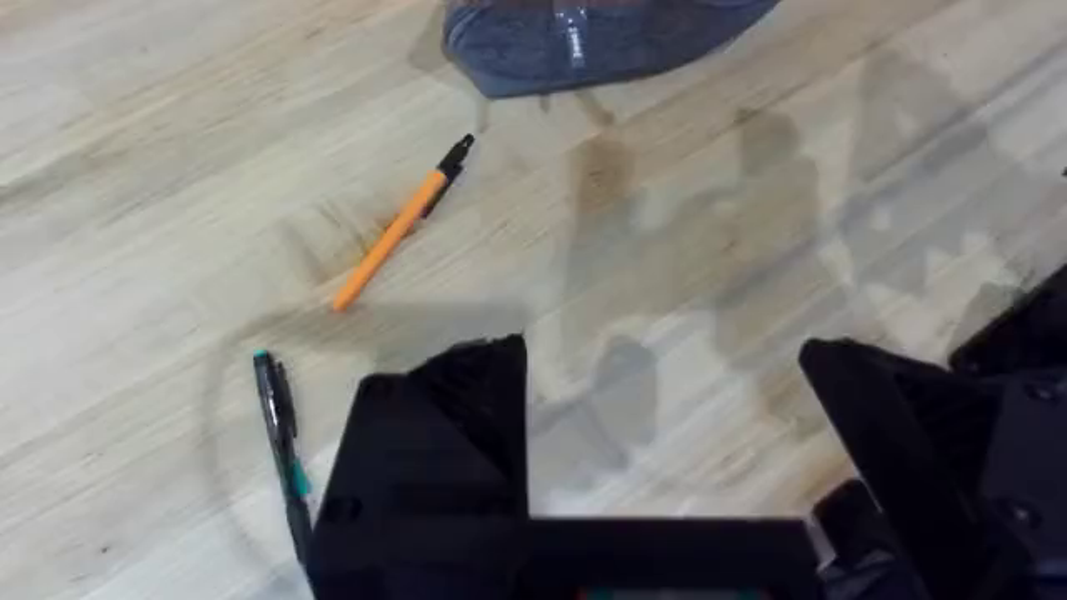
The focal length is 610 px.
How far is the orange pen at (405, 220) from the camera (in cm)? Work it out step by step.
Actual size ≈ 14.4 cm
Opposite edges: (333, 306), (474, 141)
Size in the image = √((474 - 333)² + (306 - 141)²) = 217 px
Depth = focal length · actual size / size in the image = 610 · 14.4 / 217 = 40.5 cm
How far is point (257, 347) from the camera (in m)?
0.376
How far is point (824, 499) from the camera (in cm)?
45.2
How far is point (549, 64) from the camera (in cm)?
39.8
